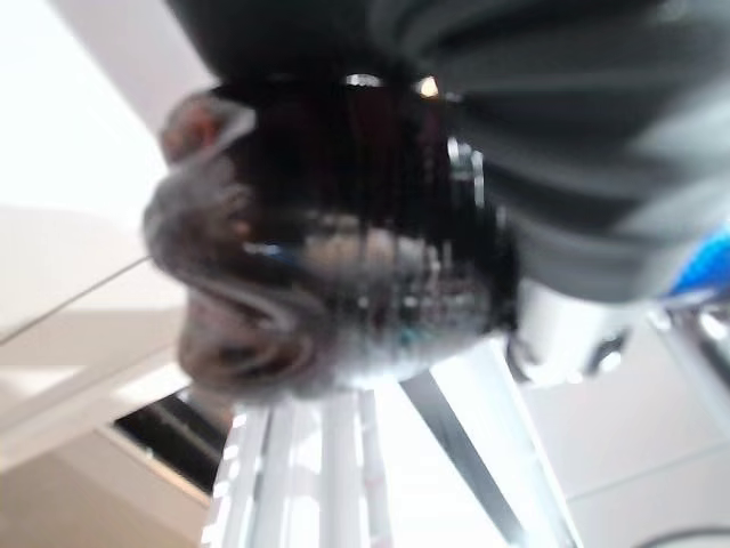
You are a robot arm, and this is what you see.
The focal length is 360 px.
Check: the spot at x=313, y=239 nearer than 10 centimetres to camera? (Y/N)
Y
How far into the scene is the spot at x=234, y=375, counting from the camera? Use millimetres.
Estimated at 73 millimetres.
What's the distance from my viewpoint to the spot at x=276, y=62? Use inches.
Close to 2.6 inches.
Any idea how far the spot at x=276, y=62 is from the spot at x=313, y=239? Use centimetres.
About 3.4 centimetres, straight-line.
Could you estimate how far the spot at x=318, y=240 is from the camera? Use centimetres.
Roughly 6.3 centimetres.
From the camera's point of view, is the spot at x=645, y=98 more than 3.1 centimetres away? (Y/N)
Y
